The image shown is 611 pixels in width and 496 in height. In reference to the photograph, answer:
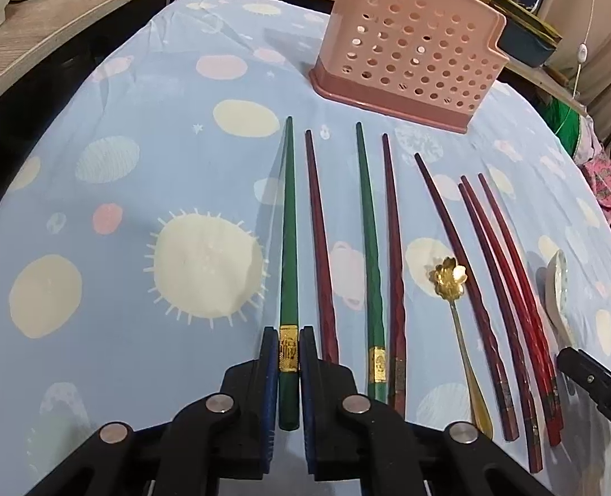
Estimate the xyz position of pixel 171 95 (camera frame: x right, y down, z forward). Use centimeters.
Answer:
(-11.1, -12.8, 25.6)

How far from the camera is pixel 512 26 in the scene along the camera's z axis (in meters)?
0.653

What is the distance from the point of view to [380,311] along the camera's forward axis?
0.191 metres

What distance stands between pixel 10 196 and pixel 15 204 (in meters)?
0.012

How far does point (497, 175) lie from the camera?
0.320m

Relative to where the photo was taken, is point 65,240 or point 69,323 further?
point 65,240

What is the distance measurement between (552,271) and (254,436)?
11.18 inches

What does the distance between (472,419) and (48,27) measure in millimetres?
495

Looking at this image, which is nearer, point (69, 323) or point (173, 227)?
point (69, 323)

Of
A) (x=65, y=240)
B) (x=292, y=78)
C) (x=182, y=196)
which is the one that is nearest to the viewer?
(x=65, y=240)

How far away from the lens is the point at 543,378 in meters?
0.191

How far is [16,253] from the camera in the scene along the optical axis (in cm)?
15.1

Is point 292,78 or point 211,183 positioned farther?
point 292,78

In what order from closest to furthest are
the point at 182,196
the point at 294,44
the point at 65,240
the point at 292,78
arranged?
the point at 65,240
the point at 182,196
the point at 292,78
the point at 294,44

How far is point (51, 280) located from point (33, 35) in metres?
0.279

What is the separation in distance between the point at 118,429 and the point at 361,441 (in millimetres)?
55

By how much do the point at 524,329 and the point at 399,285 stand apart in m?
0.110

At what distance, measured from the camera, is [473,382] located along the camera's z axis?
182mm

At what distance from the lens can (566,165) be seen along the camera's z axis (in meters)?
0.426

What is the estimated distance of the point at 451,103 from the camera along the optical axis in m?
0.320

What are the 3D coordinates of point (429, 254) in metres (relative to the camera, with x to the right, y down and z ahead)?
(0.086, 0.004, 0.230)

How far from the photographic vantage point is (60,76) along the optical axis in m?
0.413

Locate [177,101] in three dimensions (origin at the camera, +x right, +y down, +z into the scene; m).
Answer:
(-0.104, -0.122, 0.254)
